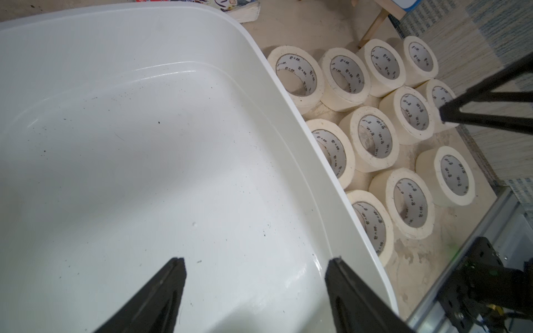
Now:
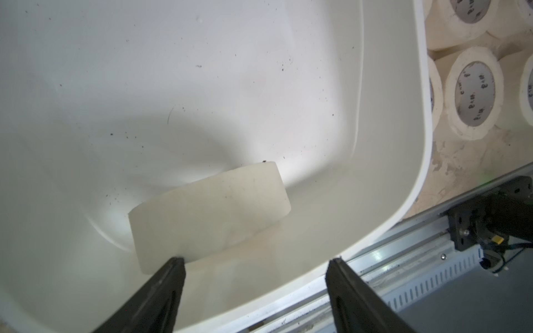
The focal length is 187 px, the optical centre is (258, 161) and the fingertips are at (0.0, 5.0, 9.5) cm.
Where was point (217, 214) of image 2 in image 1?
out of view
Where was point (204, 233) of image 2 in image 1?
out of view
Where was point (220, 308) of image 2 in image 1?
out of view
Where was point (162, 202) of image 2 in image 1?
out of view
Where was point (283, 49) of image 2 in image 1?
[262, 219]
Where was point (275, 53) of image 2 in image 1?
[256, 225]
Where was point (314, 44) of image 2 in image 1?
[283, 206]
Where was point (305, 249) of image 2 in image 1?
out of view
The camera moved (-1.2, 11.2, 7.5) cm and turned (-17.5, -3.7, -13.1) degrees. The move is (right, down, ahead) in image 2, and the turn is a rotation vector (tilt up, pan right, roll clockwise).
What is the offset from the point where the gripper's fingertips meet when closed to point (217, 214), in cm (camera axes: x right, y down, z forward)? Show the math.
Same point in image 1: out of view, so can't triangulate
Depth ≈ 10.6 cm
Right of the camera ≈ -2.3 cm
Down from the camera ≈ 2.8 cm
From the fingertips = (right, down, depth) - fingertips = (-2.3, 2.8, 10.6) - (0.0, 5.0, 9.5) = (-2.3, -2.2, 1.1) cm
Between the fingers? no
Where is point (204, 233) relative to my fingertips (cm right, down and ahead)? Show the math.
Same point in image 1: out of view, so can't triangulate
Depth ≈ 10.4 cm
Right of the camera ≈ -3.0 cm
Down from the camera ≈ 3.8 cm
From the fingertips = (right, down, depth) - fingertips = (-3.0, 3.8, 10.4) - (0.0, 5.0, 9.5) = (-3.0, -1.2, 0.9) cm
Between the fingers? maybe
